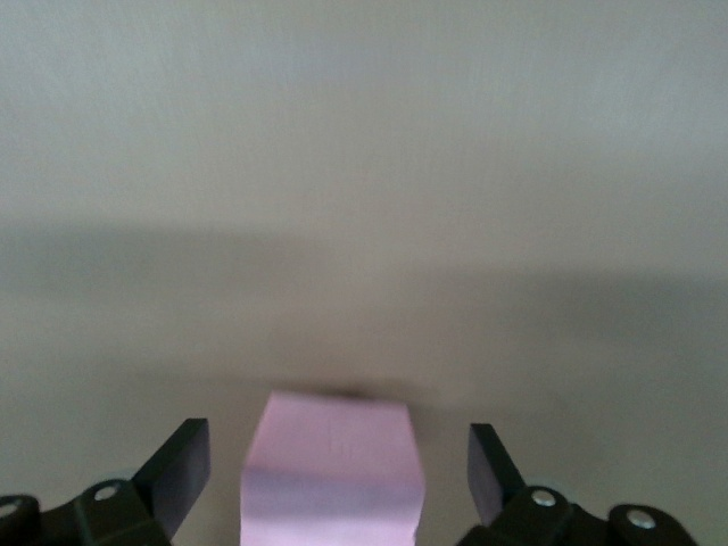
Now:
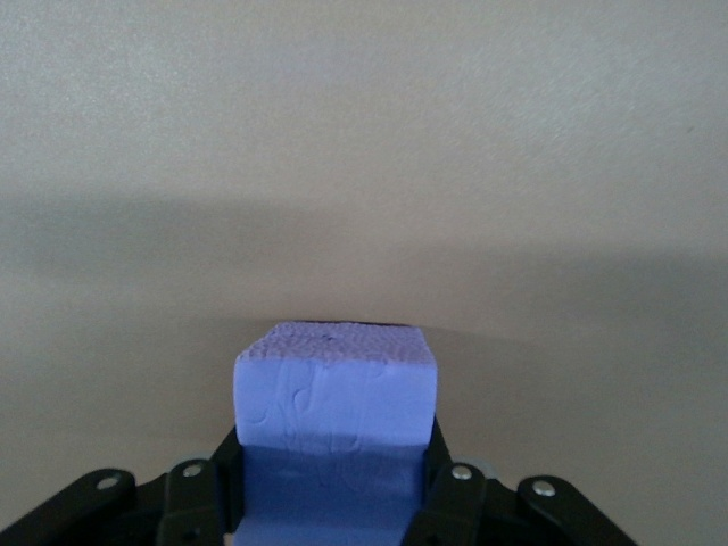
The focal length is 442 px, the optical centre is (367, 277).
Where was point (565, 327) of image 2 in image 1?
[595, 59]
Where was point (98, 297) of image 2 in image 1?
[97, 26]
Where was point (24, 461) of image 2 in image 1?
[19, 225]
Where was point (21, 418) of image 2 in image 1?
[14, 173]
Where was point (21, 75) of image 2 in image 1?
out of view
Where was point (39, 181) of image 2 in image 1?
out of view
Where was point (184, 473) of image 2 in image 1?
on the gripper
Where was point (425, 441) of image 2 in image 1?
on the gripper
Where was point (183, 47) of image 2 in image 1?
out of view
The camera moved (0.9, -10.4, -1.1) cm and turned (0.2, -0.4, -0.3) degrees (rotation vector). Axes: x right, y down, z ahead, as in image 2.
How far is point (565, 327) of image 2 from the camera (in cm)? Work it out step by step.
Same point in image 1: (595, 59)
Lens distortion: small
With the camera's turn undone = (595, 59) rotated by (-0.2, 0.4, 0.3) degrees = (600, 61)
Shift in y = 61 - 327 = -266 px
Pixels from centre = 61 - 277 = -216 px
Depth = (focal length × move down - pixels from centre × move ahead) / shift = (442 × (-10.4) - (-216) × (-1.1)) / (-266) = (-4596.8 - 237.6) / (-266) = -4834.4 / (-266) = 18.2 cm
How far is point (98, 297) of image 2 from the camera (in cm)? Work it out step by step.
Same point in image 1: (97, 26)
Lens distortion: small
With the camera's turn undone = (97, 26) rotated by (-0.2, 0.4, 0.3) degrees = (103, 28)
Shift in y = 28 - 297 = -269 px
Pixels from centre = 28 - 277 = -249 px
Depth = (focal length × move down - pixels from centre × move ahead) / shift = (442 × (-10.4) - (-249) × (-1.1)) / (-269) = (-4596.8 - 273.9) / (-269) = -4870.7 / (-269) = 18.1 cm
